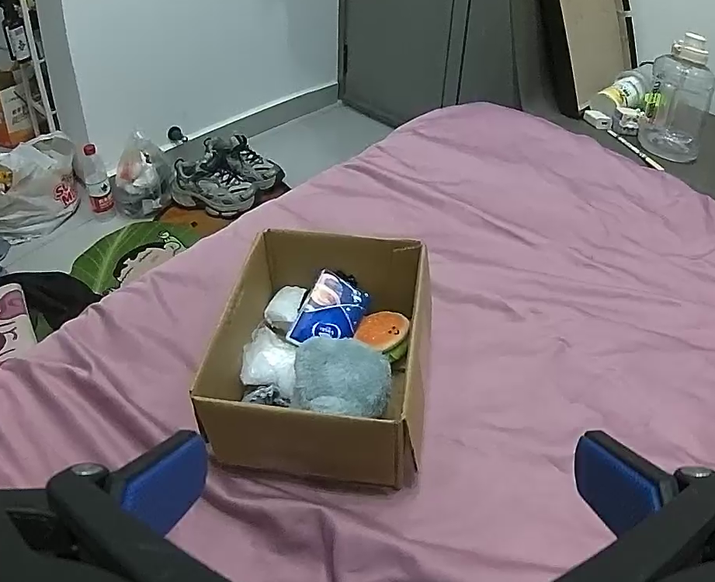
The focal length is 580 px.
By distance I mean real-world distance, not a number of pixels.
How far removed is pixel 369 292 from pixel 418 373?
131mm

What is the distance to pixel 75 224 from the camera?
1.422 metres

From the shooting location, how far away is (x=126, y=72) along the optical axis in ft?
4.466

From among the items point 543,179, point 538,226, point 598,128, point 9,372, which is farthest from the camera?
point 598,128

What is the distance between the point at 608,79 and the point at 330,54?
3.439ft

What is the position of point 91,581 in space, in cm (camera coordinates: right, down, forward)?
(-3.4, 3.6, 6.0)

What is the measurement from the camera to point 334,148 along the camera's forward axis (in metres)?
1.740

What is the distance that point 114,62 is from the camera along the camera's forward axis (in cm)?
132.3

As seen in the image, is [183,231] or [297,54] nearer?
[183,231]

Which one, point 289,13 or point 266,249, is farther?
point 289,13

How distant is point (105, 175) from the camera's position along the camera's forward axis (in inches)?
55.58

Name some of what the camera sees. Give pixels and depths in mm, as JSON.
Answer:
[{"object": "blue packet", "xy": [331, 312], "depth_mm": 505}, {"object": "pink bed sheet", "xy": [594, 308], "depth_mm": 565}, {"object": "open-topped box", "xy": [314, 371], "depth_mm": 417}, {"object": "bottle", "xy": [98, 184], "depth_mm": 1397}, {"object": "orange watermelon-patterned plush", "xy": [388, 334], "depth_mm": 503}]

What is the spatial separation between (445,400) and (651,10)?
1103mm

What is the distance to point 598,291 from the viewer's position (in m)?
0.588

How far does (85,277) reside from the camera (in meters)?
1.279

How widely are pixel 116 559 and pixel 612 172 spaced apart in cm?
83.1

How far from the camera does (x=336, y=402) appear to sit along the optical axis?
39.8cm

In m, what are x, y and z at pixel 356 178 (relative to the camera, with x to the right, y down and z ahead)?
(-0.002, -0.148, 0.753)
